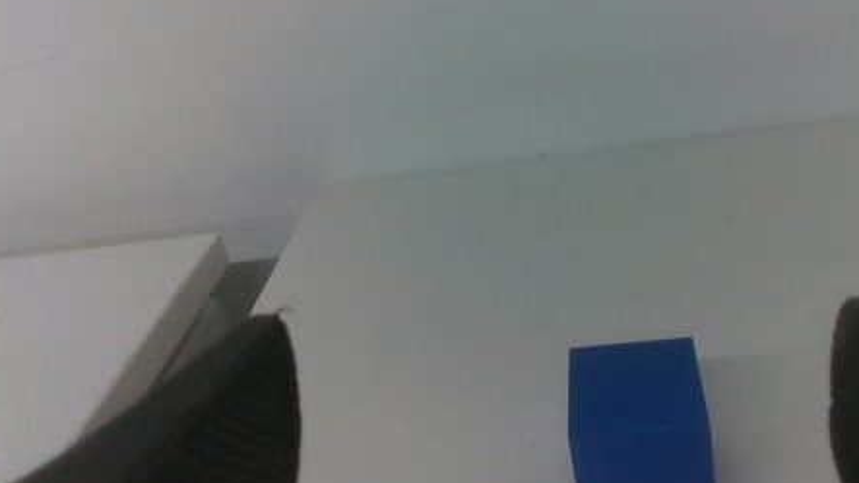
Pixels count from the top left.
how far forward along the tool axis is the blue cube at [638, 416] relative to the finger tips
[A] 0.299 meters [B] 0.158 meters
[B]
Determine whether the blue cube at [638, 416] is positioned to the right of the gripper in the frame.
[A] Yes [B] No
[A]
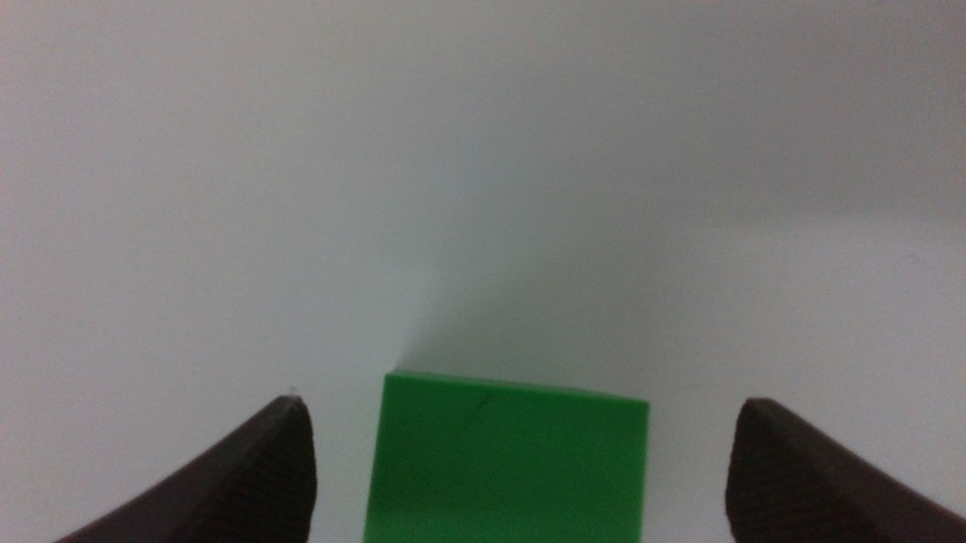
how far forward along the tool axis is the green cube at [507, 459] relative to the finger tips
0.014 meters
